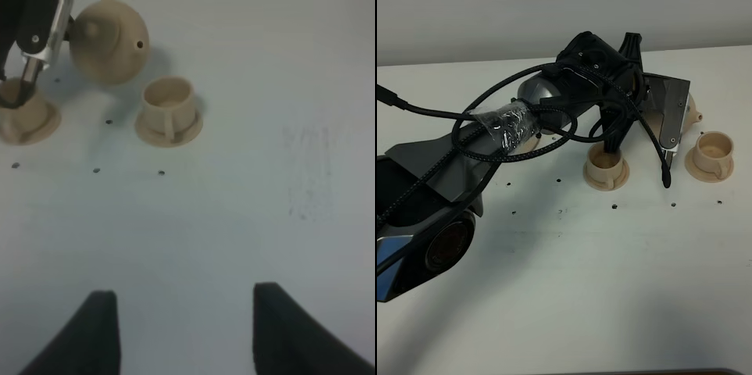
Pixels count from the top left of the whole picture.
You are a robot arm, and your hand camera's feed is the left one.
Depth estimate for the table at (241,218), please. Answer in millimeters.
roughly 436 mm
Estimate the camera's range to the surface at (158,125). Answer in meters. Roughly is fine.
roughly 0.49 m
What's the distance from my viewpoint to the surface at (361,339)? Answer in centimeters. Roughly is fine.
roughly 36 cm
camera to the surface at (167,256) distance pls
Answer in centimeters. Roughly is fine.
roughly 41 cm
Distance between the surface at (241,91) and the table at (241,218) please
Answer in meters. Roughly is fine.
roughly 0.19 m
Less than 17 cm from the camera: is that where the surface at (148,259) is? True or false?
false
